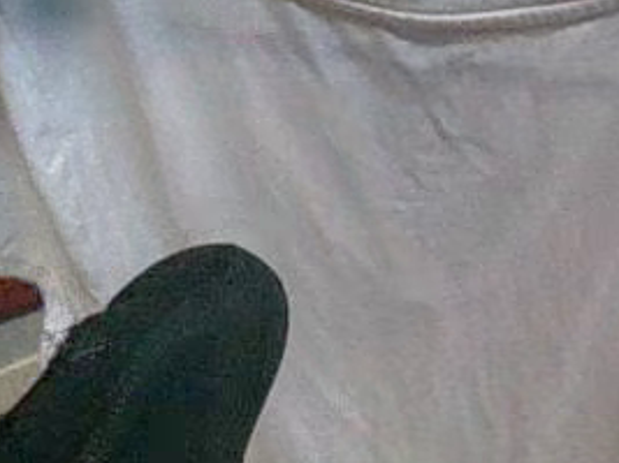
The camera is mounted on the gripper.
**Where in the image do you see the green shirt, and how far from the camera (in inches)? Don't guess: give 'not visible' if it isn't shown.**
not visible

